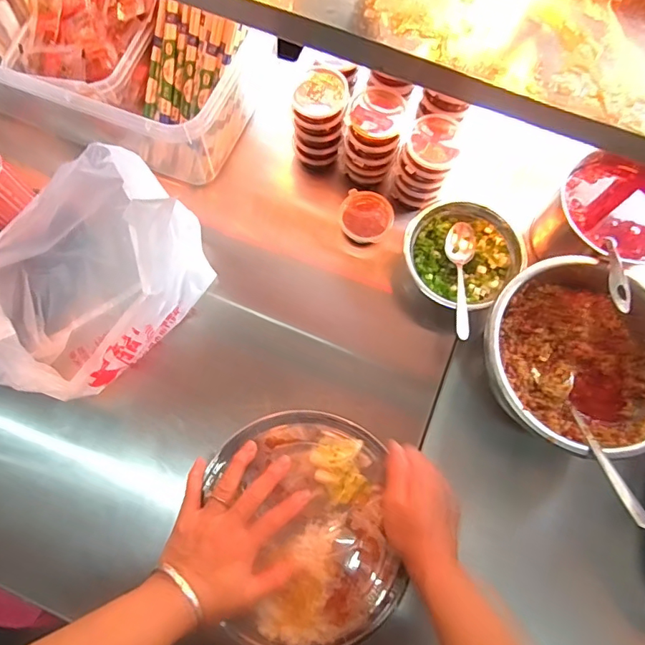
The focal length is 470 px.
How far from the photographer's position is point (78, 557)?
47.7cm

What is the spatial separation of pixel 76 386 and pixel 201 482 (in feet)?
0.501

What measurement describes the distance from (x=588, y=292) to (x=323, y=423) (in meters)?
0.321

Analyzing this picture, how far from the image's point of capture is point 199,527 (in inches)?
16.60

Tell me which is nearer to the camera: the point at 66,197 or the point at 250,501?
the point at 250,501

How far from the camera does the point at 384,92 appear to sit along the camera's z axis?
20.61 inches

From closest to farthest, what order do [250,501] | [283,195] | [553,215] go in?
[250,501], [553,215], [283,195]

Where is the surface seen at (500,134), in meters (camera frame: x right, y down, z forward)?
(0.332, -0.352, 0.894)

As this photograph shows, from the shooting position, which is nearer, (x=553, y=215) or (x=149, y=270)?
(x=149, y=270)

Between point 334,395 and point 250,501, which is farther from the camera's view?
point 334,395

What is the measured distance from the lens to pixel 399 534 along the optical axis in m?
0.418

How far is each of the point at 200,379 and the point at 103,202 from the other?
0.742 ft

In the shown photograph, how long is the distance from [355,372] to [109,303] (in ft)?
0.947

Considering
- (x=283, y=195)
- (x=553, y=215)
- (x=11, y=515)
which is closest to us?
(x=11, y=515)

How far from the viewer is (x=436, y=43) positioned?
0.272 meters

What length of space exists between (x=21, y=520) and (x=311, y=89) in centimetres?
56.0

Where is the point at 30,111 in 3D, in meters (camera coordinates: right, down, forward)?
(-0.395, -0.286, 0.628)

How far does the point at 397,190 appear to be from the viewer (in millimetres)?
580

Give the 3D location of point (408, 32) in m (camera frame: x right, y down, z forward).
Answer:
(0.050, -0.168, 0.274)

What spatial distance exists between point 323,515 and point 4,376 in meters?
0.314

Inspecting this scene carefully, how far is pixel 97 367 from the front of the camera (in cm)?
45.9

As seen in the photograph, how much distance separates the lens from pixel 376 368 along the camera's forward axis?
20.85 inches

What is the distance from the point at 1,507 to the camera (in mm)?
492
